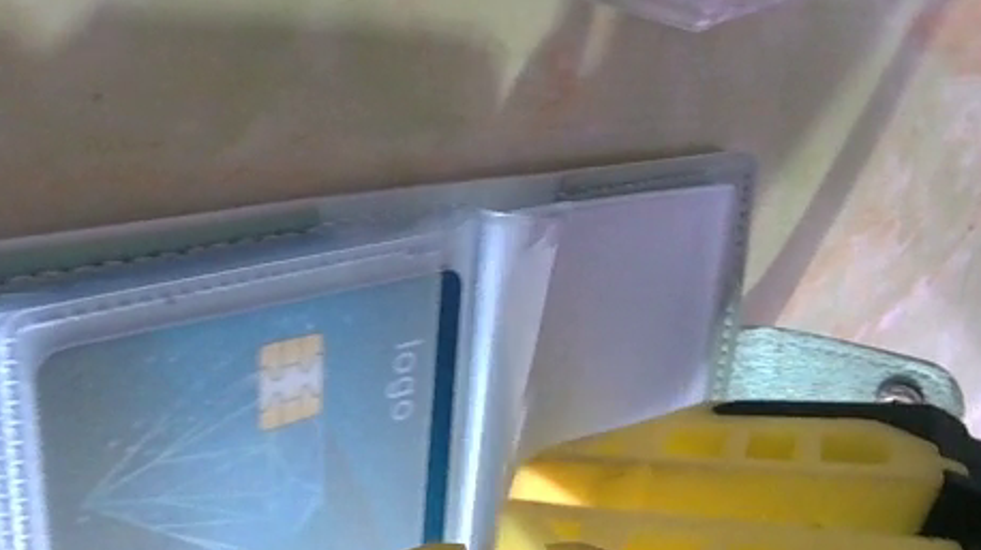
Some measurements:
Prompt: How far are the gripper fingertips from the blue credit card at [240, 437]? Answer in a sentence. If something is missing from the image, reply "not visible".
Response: The blue credit card at [240, 437] is 1.3 in away.

